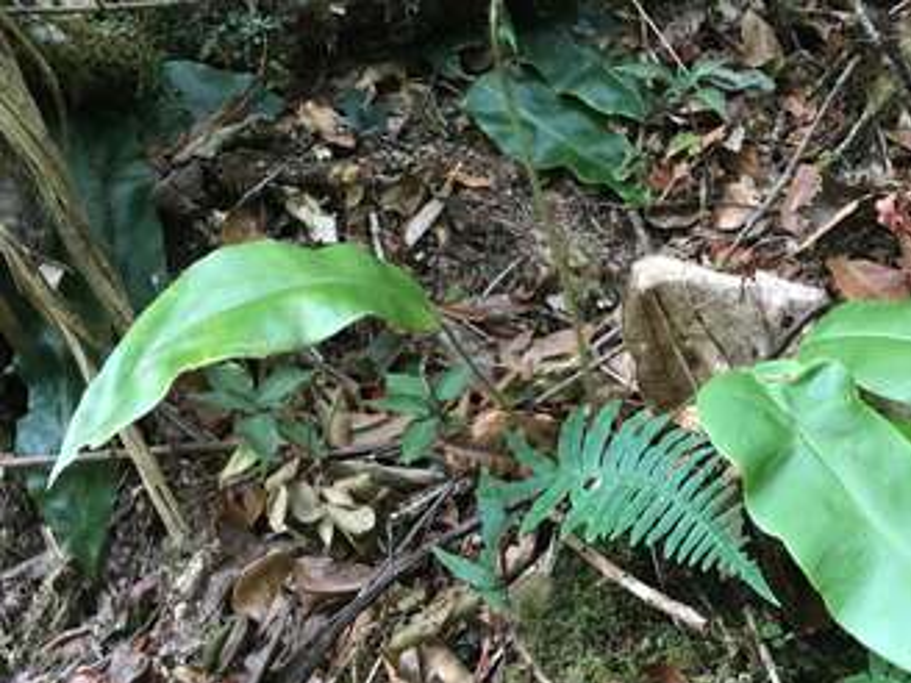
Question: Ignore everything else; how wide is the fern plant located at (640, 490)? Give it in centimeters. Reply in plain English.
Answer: The fern plant located at (640, 490) has a width of 5.8 centimeters.

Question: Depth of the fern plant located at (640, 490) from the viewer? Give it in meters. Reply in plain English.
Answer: Relative to the camera, the fern plant located at (640, 490) sits at a depth of 0.800 meters.

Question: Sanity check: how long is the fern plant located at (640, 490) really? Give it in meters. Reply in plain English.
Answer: Along its longest axis, the fern plant located at (640, 490) measures 0.134 meters.

